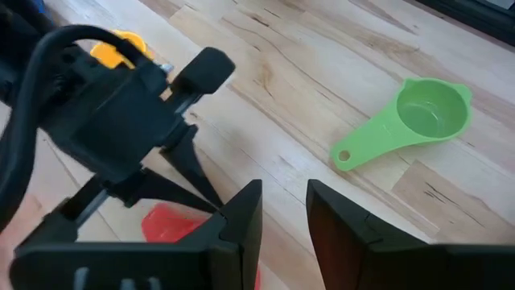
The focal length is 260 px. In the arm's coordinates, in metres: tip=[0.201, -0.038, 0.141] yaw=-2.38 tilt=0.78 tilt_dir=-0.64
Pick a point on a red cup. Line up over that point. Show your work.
Red cup: at (165, 221)
Going straight down, the gripper lands at: (300, 229)
Offset right in the image ≈ -0.127 m
Offset up in the image ≈ 0.005 m
Image right, in the arm's axes = (cos(yaw), sin(yaw)) = (cos(-2.38), sin(-2.38)) = (-0.724, -0.690)
Image up, in the arm's axes = (-sin(yaw), cos(yaw)) = (0.690, -0.724)
Move = offset right · image right + offset up · image up = -0.127 · (-0.724, -0.690) + 0.005 · (0.690, -0.724) = (0.095, 0.084) m
New position = tip + move = (0.201, -0.038) + (0.095, 0.084) = (0.296, 0.046) m
Distance to move = √(0.095² + 0.084²) = 0.127 m
Lined up already (within 0.02 m)? 0.127 ≥ 0.02, so no
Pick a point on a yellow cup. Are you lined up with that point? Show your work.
Yellow cup: at (108, 55)
Going straight down, the gripper lands at: (300, 229)
Offset right in the image ≈ -0.222 m
Offset up in the image ≈ 0.203 m
Image right, in the arm's axes = (cos(yaw), sin(yaw)) = (cos(-2.38), sin(-2.38)) = (-0.724, -0.690)
Image up, in the arm's axes = (-sin(yaw), cos(yaw)) = (0.690, -0.724)
Move = offset right · image right + offset up · image up = -0.222 · (-0.724, -0.690) + 0.203 · (0.690, -0.724) = (0.301, 0.006) m
New position = tip + move = (0.201, -0.038) + (0.301, 0.006) = (0.502, -0.032) m
Distance to move = √(0.301² + 0.006²) = 0.301 m
Lined up (within 0.02 m)? 0.301 ≥ 0.02, so no
